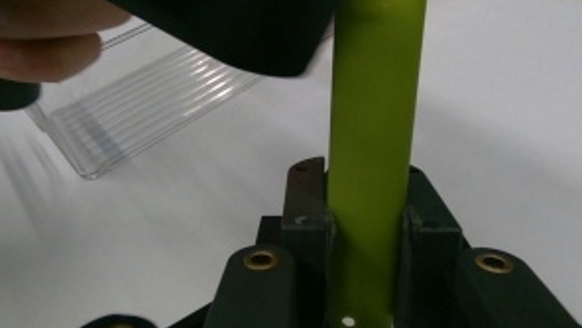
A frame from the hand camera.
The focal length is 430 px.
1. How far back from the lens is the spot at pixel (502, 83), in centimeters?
about 27.4 centimeters
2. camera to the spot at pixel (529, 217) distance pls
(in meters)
about 0.200 meters
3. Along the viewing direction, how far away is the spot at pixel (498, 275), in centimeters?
about 6.4 centimeters
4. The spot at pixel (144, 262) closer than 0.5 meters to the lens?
yes
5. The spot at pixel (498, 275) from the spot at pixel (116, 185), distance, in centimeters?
about 24.5 centimeters
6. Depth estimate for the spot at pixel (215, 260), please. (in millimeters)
about 215 millimeters
